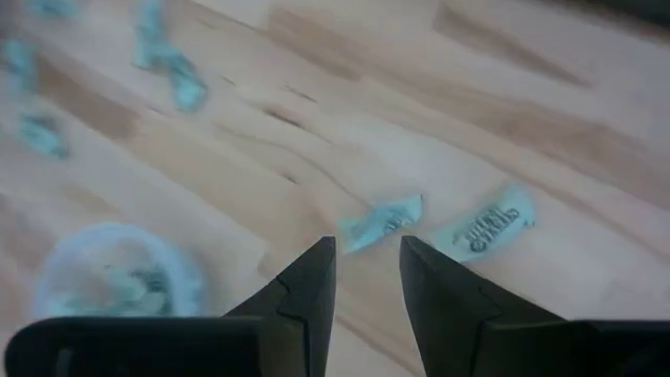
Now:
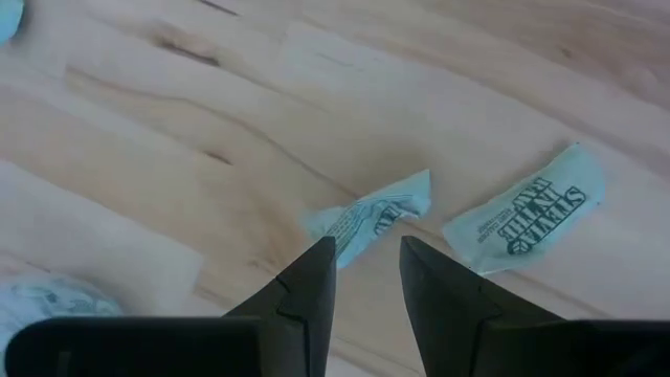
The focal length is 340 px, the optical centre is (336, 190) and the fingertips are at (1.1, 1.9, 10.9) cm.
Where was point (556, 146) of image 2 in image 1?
[502, 185]
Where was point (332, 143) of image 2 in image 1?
[362, 175]
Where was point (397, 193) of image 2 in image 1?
[399, 207]
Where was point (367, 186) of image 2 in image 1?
[381, 203]
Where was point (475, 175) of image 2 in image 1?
[451, 200]
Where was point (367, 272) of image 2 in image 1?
[375, 262]
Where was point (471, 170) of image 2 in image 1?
[448, 196]
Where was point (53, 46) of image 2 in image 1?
[211, 112]
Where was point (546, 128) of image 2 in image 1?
[496, 175]
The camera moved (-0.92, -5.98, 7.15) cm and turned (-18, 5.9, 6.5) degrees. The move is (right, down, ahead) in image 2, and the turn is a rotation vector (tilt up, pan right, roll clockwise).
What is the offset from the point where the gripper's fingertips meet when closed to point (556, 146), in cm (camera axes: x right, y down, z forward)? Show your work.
Same point in image 1: (502, 185)
Lens distortion: small
Corrected for the turn = (502, 185) rotated by (18, -5.9, -6.5) degrees = (462, 59)
Parallax in x = 462 - 556 = -94 px
Pixels from centre = 462 - 336 = 126 px
Depth = (focal length * move right - pixels from centre * move ahead) / parallax = (340 * (-0.92) - 126 * 7.15) / (-94) = (-312.8 - 900.9) / (-94) = -1213.7 / (-94) = 12.9 cm
Right of the camera = (x - centre x) * depth / focal length = (556 - 336) * 12.9 / 340 = 8.3 cm
Down from the camera = (y - centre y) * depth / focal length = (146 - 190) * 12.9 / 340 = -1.7 cm
Offset = (right, down, depth) - fingertips = (8.3, -1.7, 12.9) - (1.1, 1.9, 10.9) = (7.2, -3.6, 2.0) cm
If I closed now, would that point be between the fingertips? no
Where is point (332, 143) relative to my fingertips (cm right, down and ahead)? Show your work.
Same point in image 1: (362, 175)
Lens distortion: small
Corrected for the turn = (362, 175) rotated by (18, -5.9, -6.5) degrees = (319, 62)
Parallax in y = 62 - 143 = -81 px
Pixels from centre = 62 - 190 = -128 px
Depth = (focal length * move down - pixels from centre * move ahead) / parallax = (340 * (-5.98) - (-128) * 7.15) / (-81) = (-2033.2 - (-915.2)) / (-81) = -1118 / (-81) = 13.8 cm
Right of the camera = (x - centre x) * depth / focal length = (332 - 336) * 13.8 / 340 = -0.2 cm
Down from the camera = (y - centre y) * depth / focal length = (143 - 190) * 13.8 / 340 = -1.9 cm
Offset = (right, down, depth) - fingertips = (-0.2, -1.9, 13.8) - (1.1, 1.9, 10.9) = (-1.3, -3.8, 2.9) cm
If I closed now, would that point be between the fingertips? no
